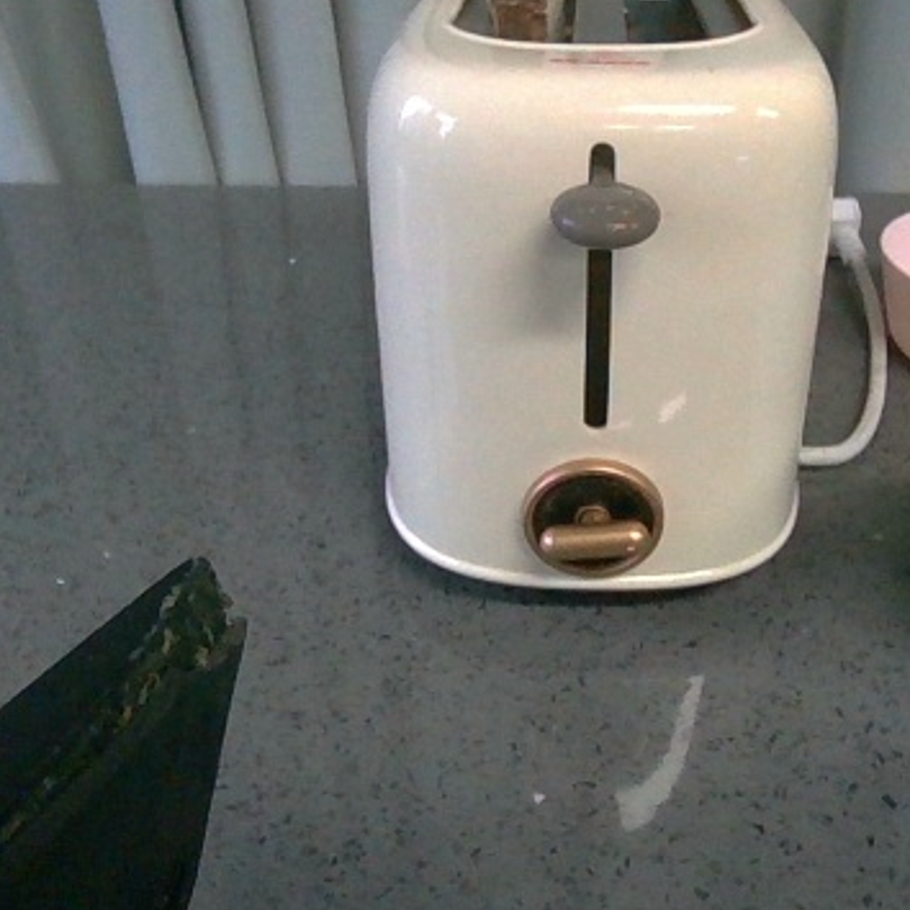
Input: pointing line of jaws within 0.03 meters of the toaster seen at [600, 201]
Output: yes
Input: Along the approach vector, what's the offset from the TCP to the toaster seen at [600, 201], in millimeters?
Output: Still 134 millimeters.
